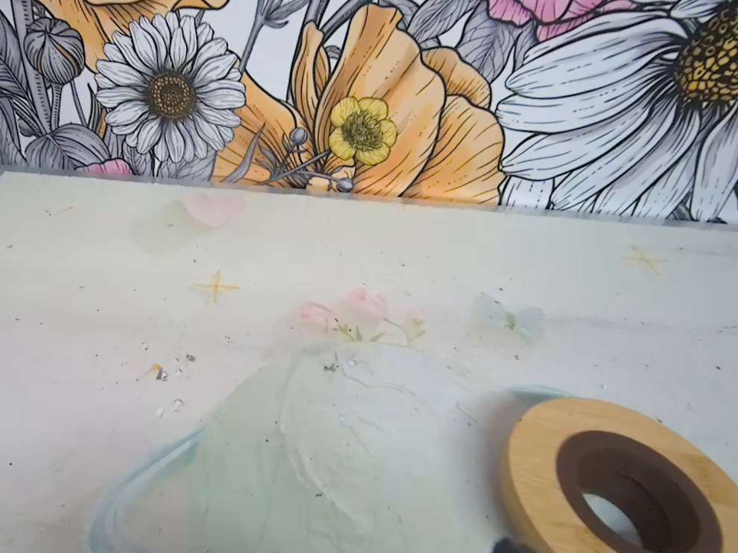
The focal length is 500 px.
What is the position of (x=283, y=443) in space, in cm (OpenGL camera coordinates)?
(-4.5, -7.9, -24.9)

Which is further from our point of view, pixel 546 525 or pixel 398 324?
pixel 398 324

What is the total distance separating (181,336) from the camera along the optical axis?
0.285 m

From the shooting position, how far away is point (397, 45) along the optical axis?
0.418 m

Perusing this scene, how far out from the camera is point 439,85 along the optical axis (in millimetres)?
442

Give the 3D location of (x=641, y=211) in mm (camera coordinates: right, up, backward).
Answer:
(239, 55, -543)

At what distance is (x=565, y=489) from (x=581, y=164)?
1.093ft

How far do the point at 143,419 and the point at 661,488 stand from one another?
0.786 feet

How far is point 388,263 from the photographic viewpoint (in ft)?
1.259

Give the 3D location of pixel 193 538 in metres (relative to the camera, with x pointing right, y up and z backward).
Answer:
(-0.076, -0.106, -0.203)

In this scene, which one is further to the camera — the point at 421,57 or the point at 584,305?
the point at 421,57

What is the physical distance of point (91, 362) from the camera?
0.254m

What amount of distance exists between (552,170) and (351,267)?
231 mm

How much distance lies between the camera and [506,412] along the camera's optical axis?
30.0 cm

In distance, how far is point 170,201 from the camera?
15.35 inches

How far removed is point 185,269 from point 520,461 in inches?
8.89

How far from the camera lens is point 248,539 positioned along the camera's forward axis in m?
0.209

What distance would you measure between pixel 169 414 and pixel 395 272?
0.629ft

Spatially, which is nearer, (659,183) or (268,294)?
(268,294)

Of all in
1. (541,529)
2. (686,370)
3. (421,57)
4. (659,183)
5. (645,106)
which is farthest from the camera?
(659,183)

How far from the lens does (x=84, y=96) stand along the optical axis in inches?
15.65

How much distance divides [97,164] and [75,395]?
0.274m

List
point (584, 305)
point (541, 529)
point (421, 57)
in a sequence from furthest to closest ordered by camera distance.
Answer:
point (421, 57) → point (584, 305) → point (541, 529)
